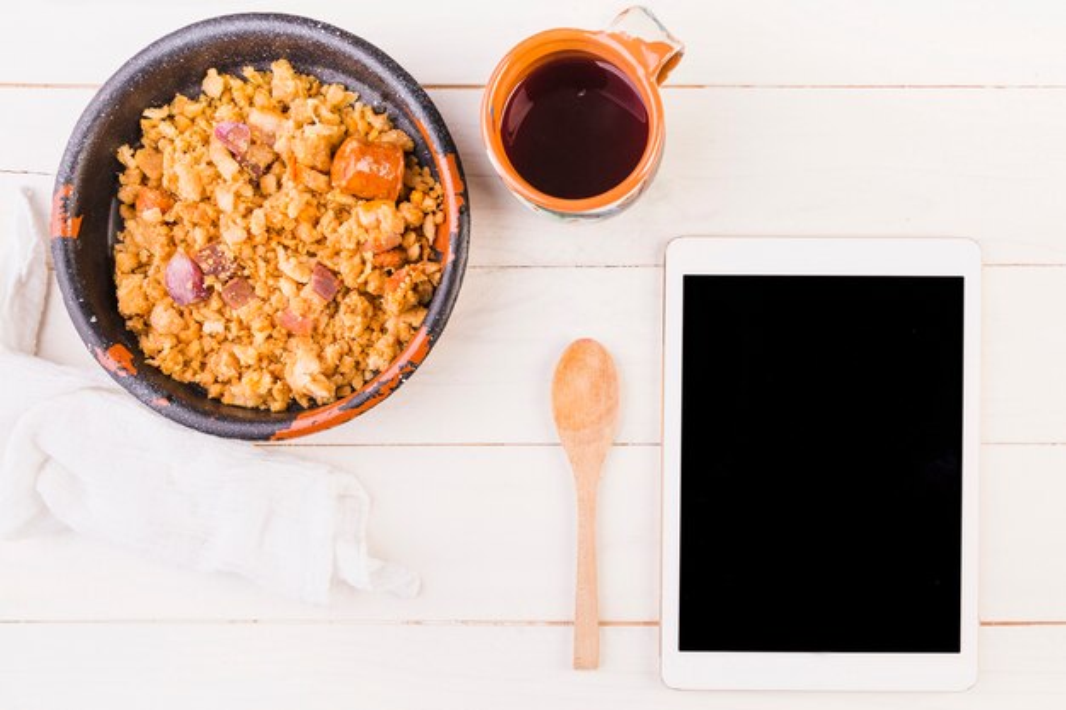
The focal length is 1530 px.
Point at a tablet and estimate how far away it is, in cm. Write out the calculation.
Position in the image: (821, 463)
Edges: (818, 688), (821, 239)
Apparent size = √((821 - 818)² + (688 - 239)²) = 449 px
Actual size ≈ 24.0 cm
Depth = focal length × actual size / apparent size = 1530 × 24.0 / 449 = 81.8 cm
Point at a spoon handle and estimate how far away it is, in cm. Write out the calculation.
Position in the image: (586, 579)
Edges: (586, 477), (586, 669)
Apparent size = 669 - 477 = 192 px
Actual size ≈ 10.4 cm
Depth = focal length × actual size / apparent size = 1530 × 10.4 / 192 = 82.9 cm
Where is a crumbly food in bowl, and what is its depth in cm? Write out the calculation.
Position in the image: (275, 240)
Edges: (230, 77), (319, 404)
Apparent size = √((319 - 230)² + (404 - 77)²) = 339 px
Actual size ≈ 17.3 cm
Depth = focal length × actual size / apparent size = 1530 × 17.3 / 339 = 78.1 cm
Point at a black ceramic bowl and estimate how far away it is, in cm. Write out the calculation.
Position in the image: (103, 222)
Edges: (103, 365), (361, 41)
Apparent size = √((361 - 103)² + (365 - 41)²) = 414 px
Actual size ≈ 20.9 cm
Depth = focal length × actual size / apparent size = 1530 × 20.9 / 414 = 77.2 cm
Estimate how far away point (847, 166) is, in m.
0.832
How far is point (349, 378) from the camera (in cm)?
78.3
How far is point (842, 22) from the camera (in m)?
0.832
